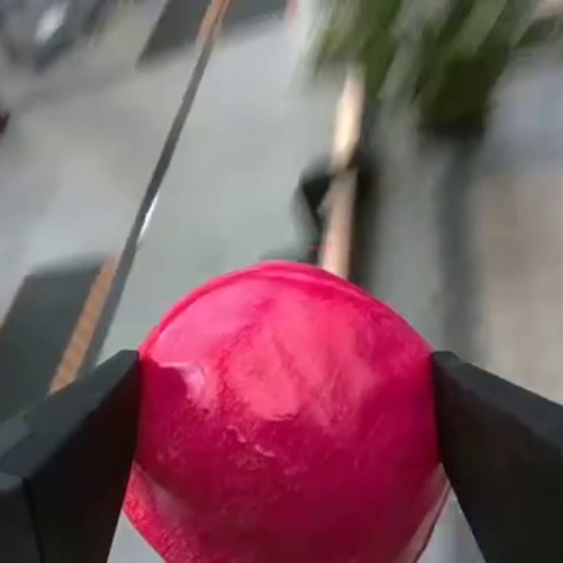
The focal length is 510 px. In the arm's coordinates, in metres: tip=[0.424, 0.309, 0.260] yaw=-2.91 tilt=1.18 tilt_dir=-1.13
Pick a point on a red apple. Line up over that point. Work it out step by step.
Red apple: at (280, 408)
Where the gripper would land: (286, 374)
Error right in the picture ≈ 0.002 m
Error up in the picture ≈ -0.016 m
Picture right, in the arm's axes = (cos(yaw), sin(yaw)) = (cos(-2.91), sin(-2.91)) = (-0.973, -0.230)
Picture up, in the arm's axes = (-sin(yaw), cos(yaw)) = (0.230, -0.973)
Move = error right * picture right + error up * picture up = 0.002 * (-0.973, -0.230) + (-0.016) * (0.230, -0.973) = (-0.006, 0.015) m
Target = tip + move = (0.424, 0.309) + (-0.006, 0.015) = (0.418, 0.324) m
Distance to move = sqrt((-0.006)^2 + 0.015^2) = 0.016 m
Lined up to begin with (within 0.02 m)? 0.016 < 0.02, so yes
